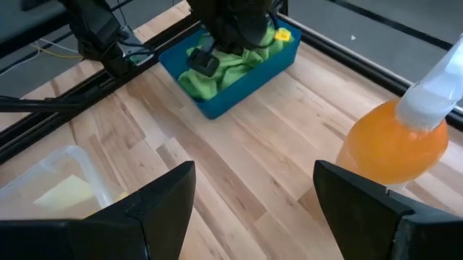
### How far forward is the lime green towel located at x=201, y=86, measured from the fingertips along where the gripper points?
34.1 centimetres.

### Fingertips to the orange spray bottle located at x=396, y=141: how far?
17.1 centimetres.

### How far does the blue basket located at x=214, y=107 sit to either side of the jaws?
Left: 5.2 centimetres.

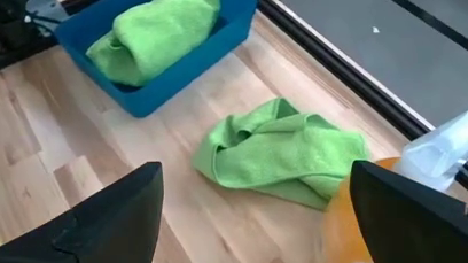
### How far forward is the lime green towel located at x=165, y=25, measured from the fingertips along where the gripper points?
42.6 centimetres.

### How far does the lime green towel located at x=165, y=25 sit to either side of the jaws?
Left: 9.6 centimetres.

